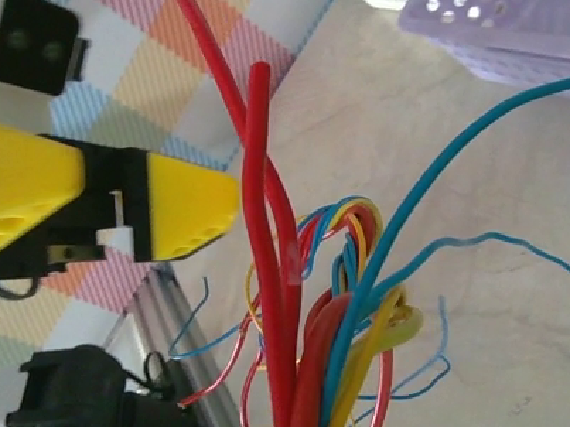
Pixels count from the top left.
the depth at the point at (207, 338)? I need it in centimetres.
Depth: 56.5 centimetres.
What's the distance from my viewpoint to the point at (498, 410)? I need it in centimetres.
Somewhere near 28.4 centimetres.
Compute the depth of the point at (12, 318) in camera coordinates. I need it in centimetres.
Somewhere near 73.0 centimetres.
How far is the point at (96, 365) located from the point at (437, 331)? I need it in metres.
0.274 metres or so.
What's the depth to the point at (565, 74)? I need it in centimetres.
Maybe 29.6 centimetres.
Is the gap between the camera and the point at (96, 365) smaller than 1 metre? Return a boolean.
true
